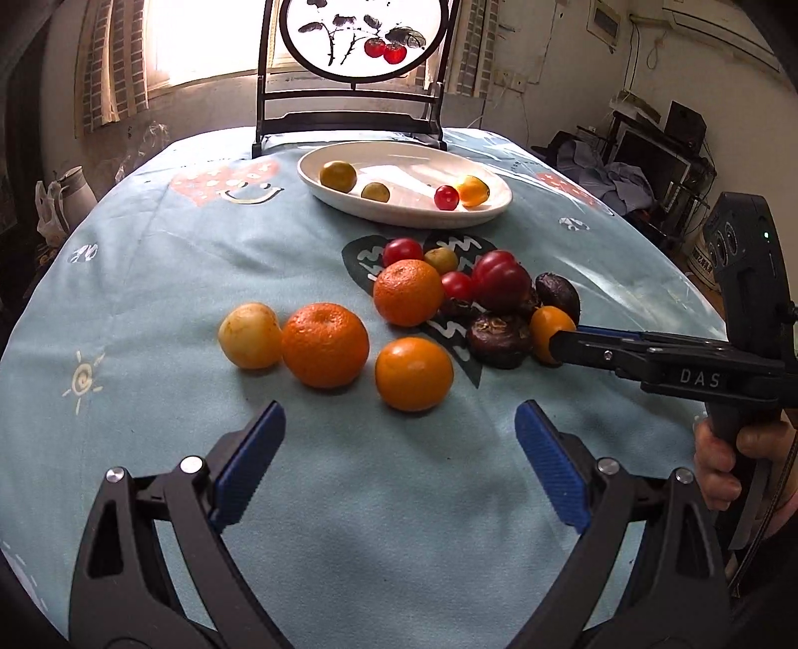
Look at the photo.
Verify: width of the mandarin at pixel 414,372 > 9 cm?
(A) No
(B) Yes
(A) No
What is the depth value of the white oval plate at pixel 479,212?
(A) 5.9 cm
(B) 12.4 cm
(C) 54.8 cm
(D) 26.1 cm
(D) 26.1 cm
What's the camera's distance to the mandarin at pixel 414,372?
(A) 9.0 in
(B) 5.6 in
(B) 5.6 in
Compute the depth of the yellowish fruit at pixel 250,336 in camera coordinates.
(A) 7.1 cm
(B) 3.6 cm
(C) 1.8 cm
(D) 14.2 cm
(D) 14.2 cm
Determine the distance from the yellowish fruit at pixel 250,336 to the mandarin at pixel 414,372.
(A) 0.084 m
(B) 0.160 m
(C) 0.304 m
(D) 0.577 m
(A) 0.084 m
